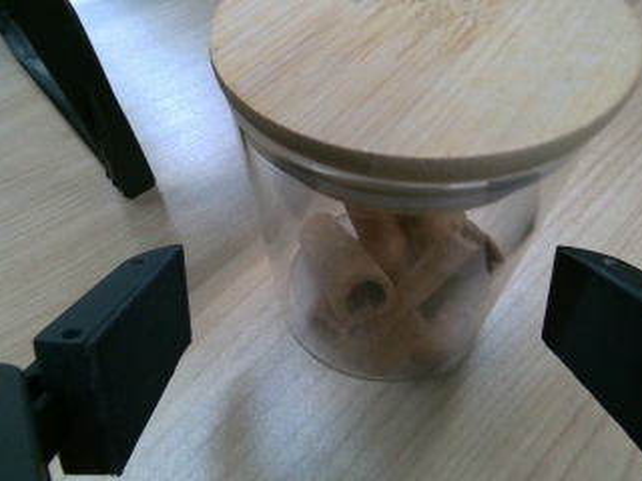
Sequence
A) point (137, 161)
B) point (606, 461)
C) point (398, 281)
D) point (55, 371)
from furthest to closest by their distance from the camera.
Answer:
point (137, 161) → point (606, 461) → point (398, 281) → point (55, 371)

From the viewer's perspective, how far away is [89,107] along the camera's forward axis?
0.154 m

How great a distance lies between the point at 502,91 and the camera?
0.236ft

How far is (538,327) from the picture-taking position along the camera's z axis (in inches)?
5.83

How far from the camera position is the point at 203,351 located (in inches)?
5.91

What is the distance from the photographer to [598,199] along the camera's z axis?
0.177 metres

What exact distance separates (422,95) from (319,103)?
1.7cm

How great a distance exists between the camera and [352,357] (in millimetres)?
130

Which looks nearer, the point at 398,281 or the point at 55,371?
the point at 55,371

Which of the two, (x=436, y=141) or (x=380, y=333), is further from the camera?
(x=380, y=333)

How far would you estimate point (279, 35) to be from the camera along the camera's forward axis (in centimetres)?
8.4

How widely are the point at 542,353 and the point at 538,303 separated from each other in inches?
0.74

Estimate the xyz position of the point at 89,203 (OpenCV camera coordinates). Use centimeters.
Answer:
(-10.2, -1.6, 19.3)

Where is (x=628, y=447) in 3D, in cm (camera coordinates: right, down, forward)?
(9.1, 6.1, 12.6)

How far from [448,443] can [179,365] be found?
0.090 metres

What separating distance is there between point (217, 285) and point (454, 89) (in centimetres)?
11.9

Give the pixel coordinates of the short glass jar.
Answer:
[398,215]

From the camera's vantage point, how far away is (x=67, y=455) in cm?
6.9
